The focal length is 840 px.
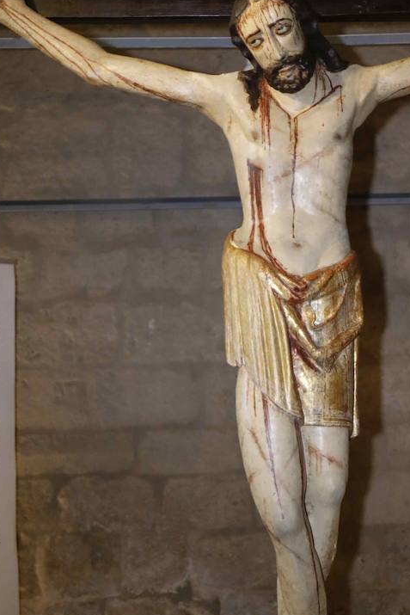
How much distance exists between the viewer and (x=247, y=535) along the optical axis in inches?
129

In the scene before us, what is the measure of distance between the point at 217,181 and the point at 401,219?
744 mm

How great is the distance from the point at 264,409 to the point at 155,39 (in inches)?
56.0

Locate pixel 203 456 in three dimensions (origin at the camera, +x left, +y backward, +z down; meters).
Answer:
(0.01, -3.30, 0.58)

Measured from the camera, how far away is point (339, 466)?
6.50ft

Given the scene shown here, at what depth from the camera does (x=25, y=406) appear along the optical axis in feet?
11.0

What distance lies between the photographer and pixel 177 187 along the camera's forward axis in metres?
3.33

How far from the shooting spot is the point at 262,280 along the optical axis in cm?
199

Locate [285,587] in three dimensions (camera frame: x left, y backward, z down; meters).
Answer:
(-0.20, -2.05, 0.69)

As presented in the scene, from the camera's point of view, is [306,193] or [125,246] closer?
[306,193]

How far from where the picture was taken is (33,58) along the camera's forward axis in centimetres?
339

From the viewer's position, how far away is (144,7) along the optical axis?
245 cm

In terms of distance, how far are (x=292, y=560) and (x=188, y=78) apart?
1219mm

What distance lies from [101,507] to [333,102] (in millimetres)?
1929

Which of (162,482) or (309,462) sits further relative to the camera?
(162,482)

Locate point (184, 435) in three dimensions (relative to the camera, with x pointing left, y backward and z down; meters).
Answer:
(0.08, -3.30, 0.50)

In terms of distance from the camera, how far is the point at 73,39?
2.19 metres

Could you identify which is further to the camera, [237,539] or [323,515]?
[237,539]

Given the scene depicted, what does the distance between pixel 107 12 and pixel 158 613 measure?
221 centimetres

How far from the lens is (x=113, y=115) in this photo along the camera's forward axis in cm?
335

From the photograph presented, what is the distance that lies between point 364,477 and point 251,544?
1.69 ft
